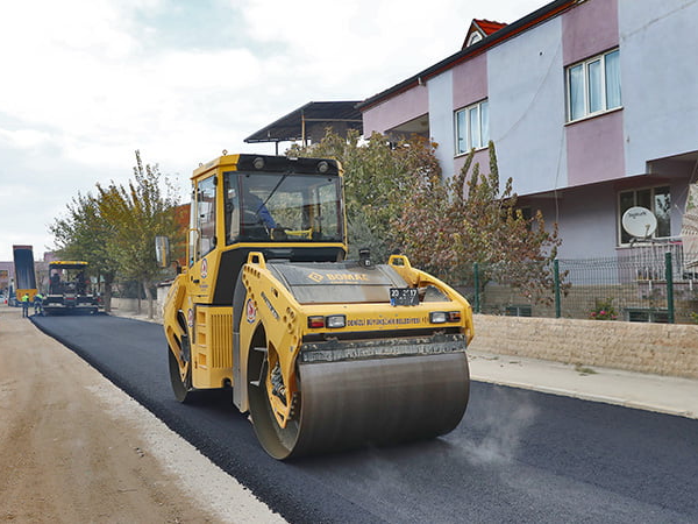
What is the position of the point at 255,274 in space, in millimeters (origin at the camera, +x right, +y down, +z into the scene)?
(-861, 112, 5913)

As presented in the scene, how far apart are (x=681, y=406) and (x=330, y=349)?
4.85 meters

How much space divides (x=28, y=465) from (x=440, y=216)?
11122mm

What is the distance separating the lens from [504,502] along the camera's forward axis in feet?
15.3

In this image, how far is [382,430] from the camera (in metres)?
5.56

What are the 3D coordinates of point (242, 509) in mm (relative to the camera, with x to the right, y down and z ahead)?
(-774, 1796, 4674)

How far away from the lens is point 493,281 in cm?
1403

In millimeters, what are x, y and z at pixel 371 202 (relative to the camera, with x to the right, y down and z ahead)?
(629, -1698, 18505)

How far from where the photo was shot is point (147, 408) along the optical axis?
8.39 meters

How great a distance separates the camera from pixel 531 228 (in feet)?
57.7

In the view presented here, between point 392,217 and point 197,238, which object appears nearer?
point 197,238

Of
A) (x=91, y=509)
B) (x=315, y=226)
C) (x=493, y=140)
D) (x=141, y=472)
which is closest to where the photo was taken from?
(x=91, y=509)

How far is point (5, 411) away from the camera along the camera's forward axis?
823 cm

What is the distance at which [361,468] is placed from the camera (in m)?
5.46

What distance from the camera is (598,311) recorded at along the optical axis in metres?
11.8

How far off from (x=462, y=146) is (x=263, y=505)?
1507 cm

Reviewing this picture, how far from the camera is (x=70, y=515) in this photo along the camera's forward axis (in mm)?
4565

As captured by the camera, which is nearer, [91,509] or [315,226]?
[91,509]

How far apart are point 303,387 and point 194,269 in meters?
2.96

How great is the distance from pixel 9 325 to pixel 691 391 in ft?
84.6

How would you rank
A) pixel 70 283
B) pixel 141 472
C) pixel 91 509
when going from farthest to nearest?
pixel 70 283, pixel 141 472, pixel 91 509

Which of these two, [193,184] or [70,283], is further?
[70,283]

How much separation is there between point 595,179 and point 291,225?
371 inches
